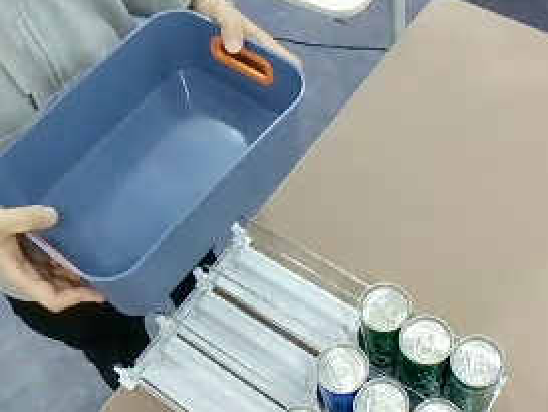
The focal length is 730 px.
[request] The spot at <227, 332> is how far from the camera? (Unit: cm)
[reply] 85.0
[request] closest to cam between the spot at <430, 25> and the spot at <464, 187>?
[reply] spot at <464, 187>
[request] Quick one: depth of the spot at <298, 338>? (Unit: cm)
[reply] 83.4
